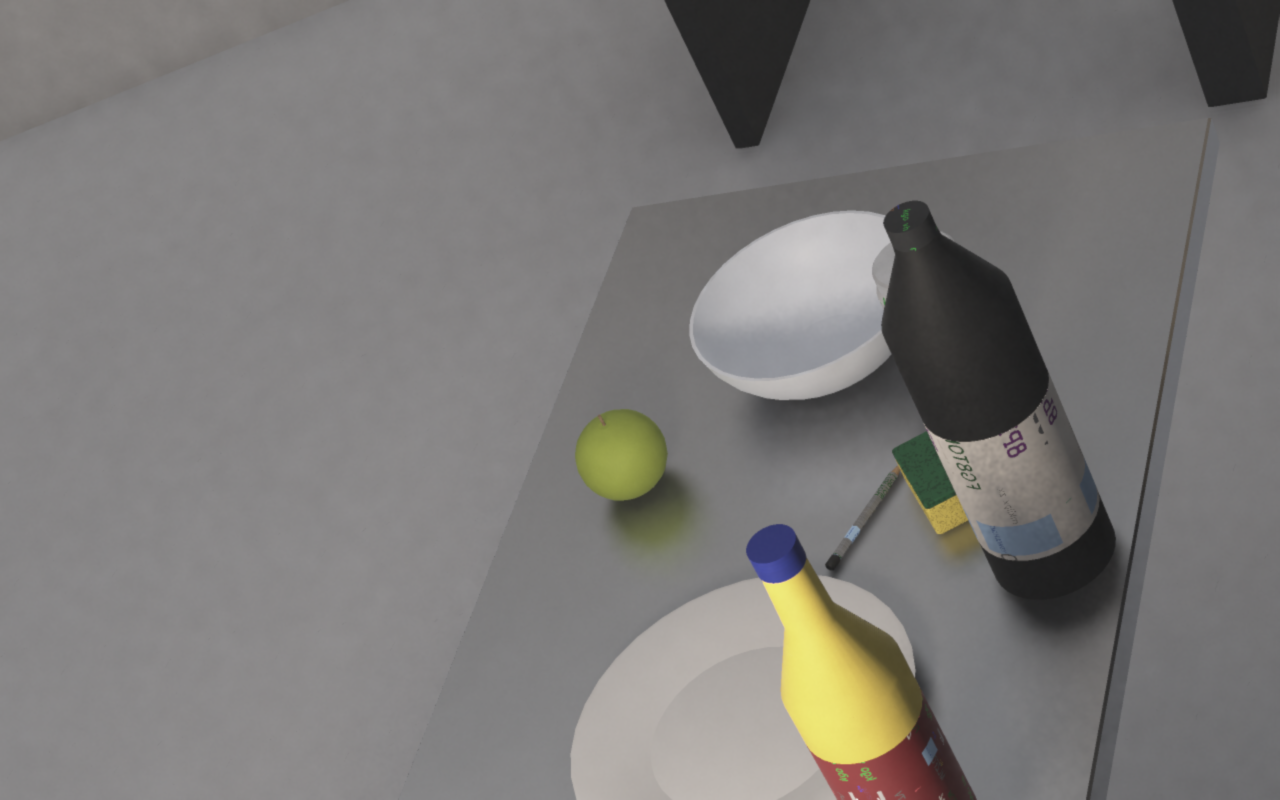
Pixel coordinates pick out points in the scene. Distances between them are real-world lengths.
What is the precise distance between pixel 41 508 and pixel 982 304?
6.930 feet

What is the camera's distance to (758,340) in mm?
2099

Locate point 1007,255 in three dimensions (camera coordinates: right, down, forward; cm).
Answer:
(29.0, -11.4, 207.2)

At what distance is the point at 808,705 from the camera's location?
1.52 meters

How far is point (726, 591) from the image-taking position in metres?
1.89

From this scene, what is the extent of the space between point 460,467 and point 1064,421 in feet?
5.06

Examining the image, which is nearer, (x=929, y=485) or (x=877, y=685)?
(x=877, y=685)

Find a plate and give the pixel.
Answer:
[707,705]

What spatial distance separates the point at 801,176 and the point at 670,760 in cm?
162.9

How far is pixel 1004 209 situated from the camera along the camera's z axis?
83.31 inches

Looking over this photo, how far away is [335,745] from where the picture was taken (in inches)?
114.55

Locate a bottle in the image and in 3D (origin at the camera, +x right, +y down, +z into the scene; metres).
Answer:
[851, 688], at (0.122, 0.166, 1.512)

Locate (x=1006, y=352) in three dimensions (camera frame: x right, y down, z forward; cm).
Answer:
(23.1, -3.0, 165.9)

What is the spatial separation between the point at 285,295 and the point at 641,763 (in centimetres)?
191.7

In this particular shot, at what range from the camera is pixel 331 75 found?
4.04m

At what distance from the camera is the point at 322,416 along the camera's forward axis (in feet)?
11.10

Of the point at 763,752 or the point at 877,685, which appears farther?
the point at 763,752

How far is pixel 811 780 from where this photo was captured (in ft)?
5.73

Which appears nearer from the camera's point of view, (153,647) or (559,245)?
(153,647)
